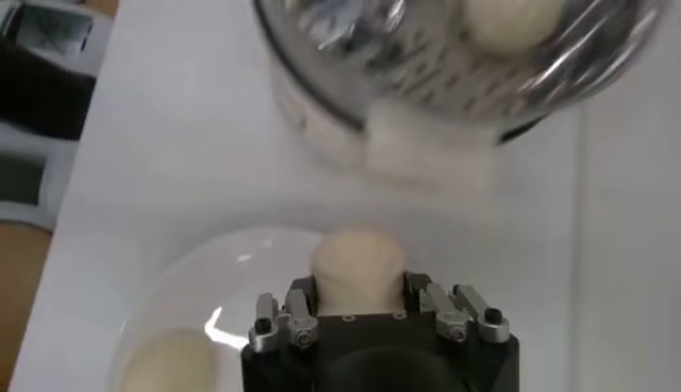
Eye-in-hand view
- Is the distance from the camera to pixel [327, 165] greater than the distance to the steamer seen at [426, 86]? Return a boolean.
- True
